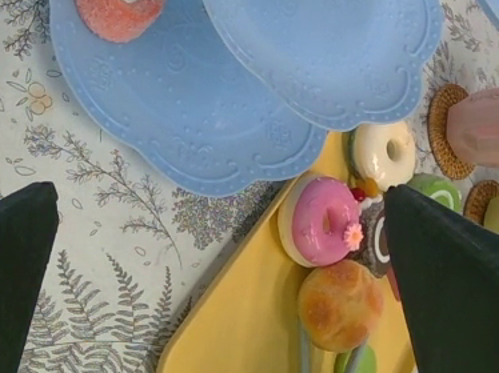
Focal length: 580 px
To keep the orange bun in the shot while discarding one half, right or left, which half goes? left
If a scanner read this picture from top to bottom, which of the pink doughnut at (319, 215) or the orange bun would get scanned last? the orange bun
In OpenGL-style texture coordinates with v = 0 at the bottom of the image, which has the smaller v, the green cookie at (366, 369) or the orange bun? the green cookie
